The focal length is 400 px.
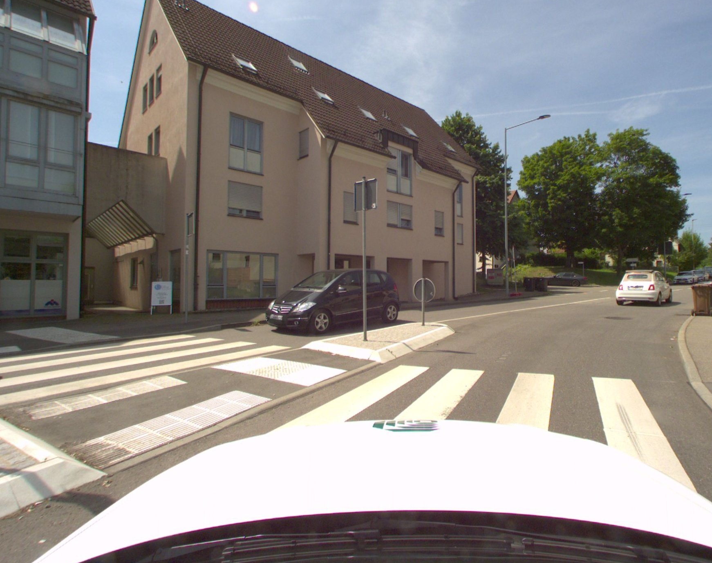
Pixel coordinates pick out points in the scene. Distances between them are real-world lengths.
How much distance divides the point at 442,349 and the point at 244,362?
3.55 m

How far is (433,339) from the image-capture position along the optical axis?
28.0ft

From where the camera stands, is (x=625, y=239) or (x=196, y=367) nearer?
(x=196, y=367)

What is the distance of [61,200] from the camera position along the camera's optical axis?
38.3 feet

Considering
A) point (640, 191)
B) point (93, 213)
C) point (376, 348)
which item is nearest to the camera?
point (376, 348)

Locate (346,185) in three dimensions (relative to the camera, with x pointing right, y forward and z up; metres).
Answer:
(-0.30, 17.51, 4.18)

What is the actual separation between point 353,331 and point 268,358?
3.46 m

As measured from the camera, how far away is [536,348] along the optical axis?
291 inches

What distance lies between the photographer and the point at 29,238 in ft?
41.8

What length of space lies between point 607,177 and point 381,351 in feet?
144

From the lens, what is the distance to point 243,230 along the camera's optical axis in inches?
648

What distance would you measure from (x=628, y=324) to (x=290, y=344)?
872 centimetres

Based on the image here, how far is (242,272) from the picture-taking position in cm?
1648

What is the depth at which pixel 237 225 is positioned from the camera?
53.5 ft

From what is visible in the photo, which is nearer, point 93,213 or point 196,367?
point 196,367

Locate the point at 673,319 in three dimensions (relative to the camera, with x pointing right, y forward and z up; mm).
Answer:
(9365, 10689, -1101)

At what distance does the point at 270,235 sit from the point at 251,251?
1.07 meters

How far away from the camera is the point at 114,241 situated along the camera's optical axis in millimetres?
21470

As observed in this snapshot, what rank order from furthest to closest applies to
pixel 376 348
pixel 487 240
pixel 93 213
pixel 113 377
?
pixel 487 240
pixel 93 213
pixel 376 348
pixel 113 377

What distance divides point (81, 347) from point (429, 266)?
18250 millimetres

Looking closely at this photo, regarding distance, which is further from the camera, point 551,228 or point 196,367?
point 551,228

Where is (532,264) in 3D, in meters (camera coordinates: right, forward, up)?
(22.94, 48.83, 2.21)

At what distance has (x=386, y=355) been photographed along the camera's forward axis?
274 inches
